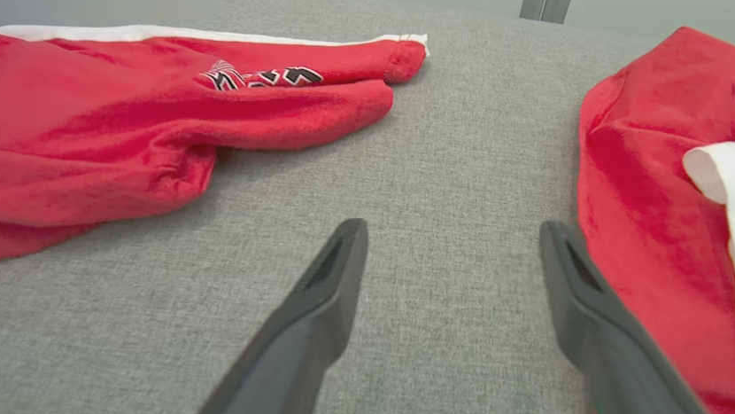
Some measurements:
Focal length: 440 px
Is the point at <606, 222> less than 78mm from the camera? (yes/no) no
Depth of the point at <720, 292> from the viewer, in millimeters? ~132mm
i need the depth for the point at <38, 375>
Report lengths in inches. ~5.8in
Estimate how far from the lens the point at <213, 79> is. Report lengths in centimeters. ~19.7cm
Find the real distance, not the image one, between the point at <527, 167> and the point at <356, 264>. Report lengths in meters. ~0.141m
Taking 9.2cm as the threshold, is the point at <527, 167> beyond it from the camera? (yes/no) yes
